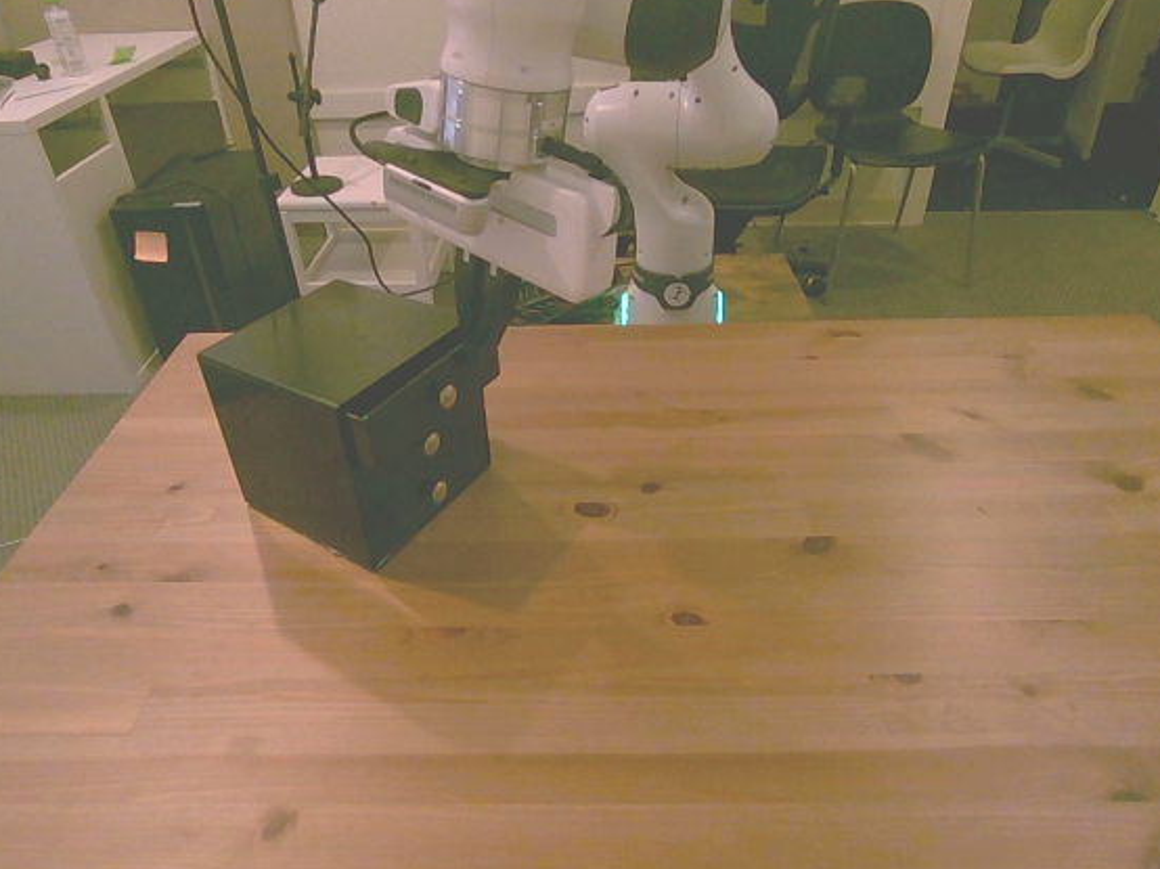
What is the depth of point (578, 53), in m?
0.57
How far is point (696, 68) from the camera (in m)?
0.56
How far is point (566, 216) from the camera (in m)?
0.52
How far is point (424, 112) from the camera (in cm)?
54.6
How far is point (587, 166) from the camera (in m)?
0.51
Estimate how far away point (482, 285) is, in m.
0.60
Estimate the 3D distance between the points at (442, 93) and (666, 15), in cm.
15.2
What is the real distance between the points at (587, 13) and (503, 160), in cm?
11.8
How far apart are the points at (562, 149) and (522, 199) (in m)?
0.04
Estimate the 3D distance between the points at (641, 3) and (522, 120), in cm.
11.3
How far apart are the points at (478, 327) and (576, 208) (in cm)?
14.6
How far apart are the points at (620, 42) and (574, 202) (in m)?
0.12
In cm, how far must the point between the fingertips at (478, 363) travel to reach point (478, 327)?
4.0
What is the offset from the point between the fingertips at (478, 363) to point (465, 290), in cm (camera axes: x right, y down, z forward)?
-0.6, -5.4, -3.6
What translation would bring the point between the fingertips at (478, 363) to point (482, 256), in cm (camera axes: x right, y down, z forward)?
0.8, -7.6, -5.9
